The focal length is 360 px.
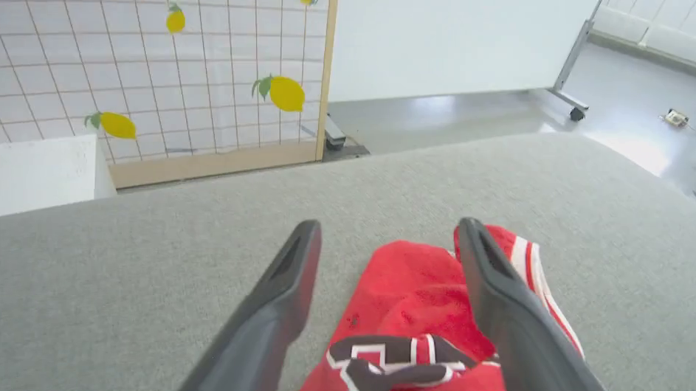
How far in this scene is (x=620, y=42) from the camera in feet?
9.899

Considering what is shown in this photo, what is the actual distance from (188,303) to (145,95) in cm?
61.5

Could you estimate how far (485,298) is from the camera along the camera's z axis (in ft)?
0.306

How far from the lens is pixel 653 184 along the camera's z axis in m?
0.482

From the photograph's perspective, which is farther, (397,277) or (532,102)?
(532,102)

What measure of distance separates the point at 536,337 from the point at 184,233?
10.65 inches

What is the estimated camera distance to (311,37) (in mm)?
778

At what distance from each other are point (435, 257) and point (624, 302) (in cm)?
17.9

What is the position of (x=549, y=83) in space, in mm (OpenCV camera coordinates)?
(875, -490, 1526)

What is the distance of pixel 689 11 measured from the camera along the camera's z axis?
8.478 ft

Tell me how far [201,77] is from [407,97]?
70.8 cm

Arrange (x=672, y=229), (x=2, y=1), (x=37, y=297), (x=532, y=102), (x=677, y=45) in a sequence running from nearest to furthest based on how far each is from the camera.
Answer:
(x=37, y=297) → (x=672, y=229) → (x=2, y=1) → (x=532, y=102) → (x=677, y=45)

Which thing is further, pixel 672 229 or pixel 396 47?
pixel 396 47

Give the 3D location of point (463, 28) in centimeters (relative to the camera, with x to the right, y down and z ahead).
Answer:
(37.1, -54.0, 115.4)

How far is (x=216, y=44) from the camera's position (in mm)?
714

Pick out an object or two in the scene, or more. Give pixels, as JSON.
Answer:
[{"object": "garment", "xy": [413, 367]}]

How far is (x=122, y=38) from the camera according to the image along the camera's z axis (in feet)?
2.115

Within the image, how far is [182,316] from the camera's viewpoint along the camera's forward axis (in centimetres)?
23.1
